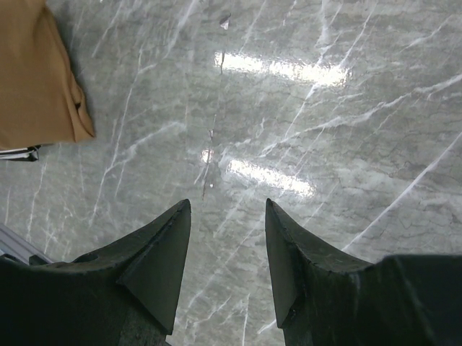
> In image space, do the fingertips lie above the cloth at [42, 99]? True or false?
False
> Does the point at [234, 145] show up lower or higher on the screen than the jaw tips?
Higher
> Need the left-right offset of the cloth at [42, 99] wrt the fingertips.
23.7 cm to the left
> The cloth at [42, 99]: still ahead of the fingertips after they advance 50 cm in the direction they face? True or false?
False
